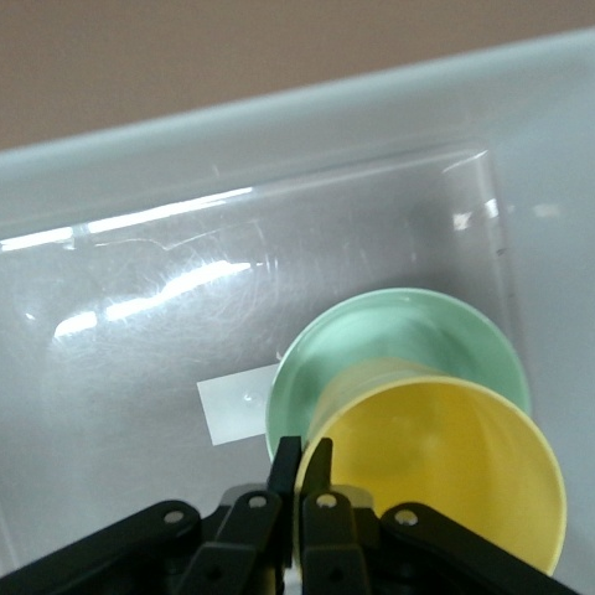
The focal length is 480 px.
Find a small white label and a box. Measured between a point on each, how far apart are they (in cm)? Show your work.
Small white label: pixel (234, 399), depth ≈ 25.4 cm
Box: pixel (124, 267), depth ≈ 24.2 cm
Gap across the image ≈ 8.8 cm
Depth gap = 25.4 - 24.2 = 1.2 cm
Straight-line distance = √(gap across the image² + depth gap²) = √(8.8² + 1.2²) = 8.9 cm
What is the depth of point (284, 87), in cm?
24.2
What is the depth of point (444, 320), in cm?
21.4
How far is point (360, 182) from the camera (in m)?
0.25
